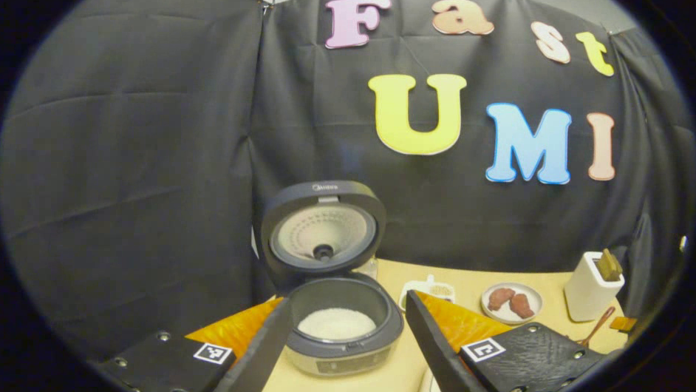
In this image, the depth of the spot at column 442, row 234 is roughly 831 mm.
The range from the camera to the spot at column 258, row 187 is 1025 mm.
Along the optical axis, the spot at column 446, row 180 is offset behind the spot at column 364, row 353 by 481 mm.
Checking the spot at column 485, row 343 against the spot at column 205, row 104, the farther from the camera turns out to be the spot at column 205, row 104.
